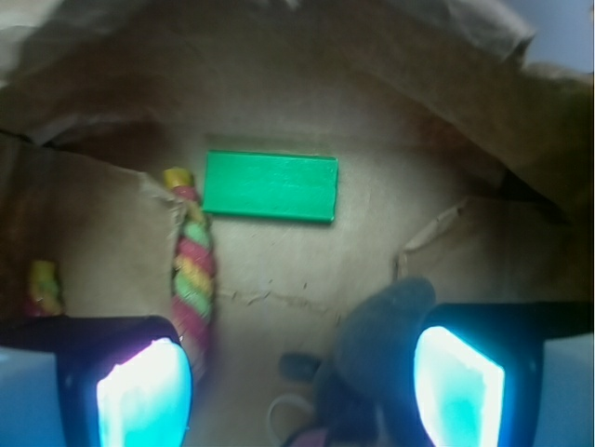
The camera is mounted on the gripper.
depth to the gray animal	4.1 in.
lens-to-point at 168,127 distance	6.0 in.
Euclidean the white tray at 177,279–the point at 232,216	Not in this picture.
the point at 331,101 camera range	5.3 in.
